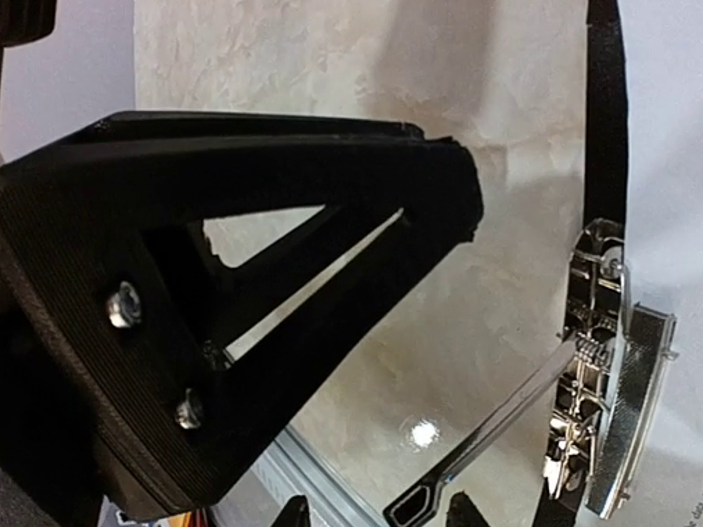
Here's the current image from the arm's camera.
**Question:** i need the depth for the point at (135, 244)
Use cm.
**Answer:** roughly 6.5cm

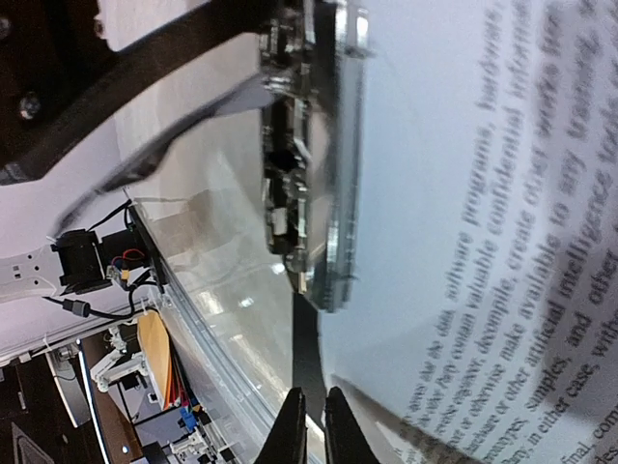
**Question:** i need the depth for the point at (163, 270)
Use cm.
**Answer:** roughly 39.0cm

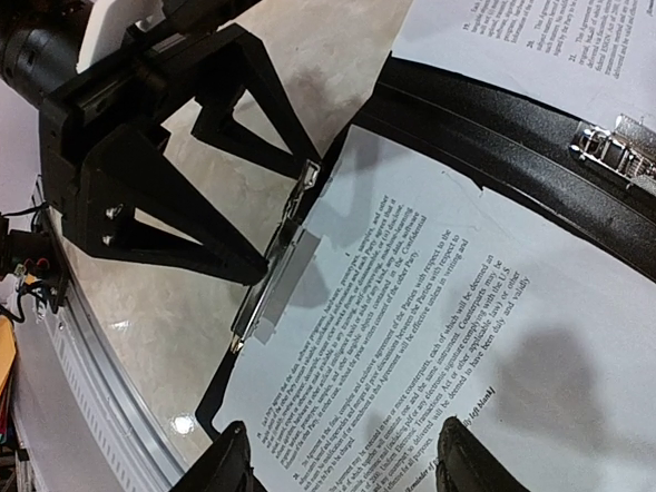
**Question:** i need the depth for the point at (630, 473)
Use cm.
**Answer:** roughly 10.2cm

